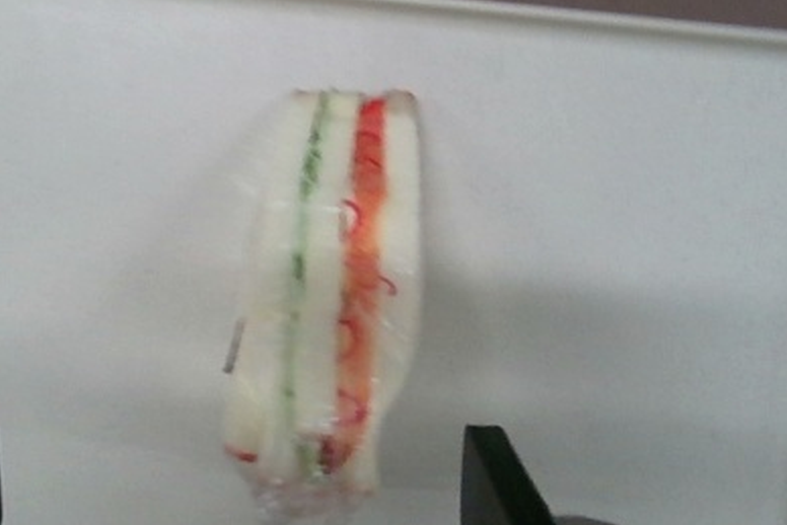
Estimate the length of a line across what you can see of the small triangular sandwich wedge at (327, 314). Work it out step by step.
Physical span ≈ 17.0 cm
Edges: (289, 522), (369, 96)
Apparent span = √((369 − 289)² + (522 − 96)²) = 433 px
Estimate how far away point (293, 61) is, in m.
0.299
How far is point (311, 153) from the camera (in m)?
0.283
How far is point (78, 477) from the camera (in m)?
0.319
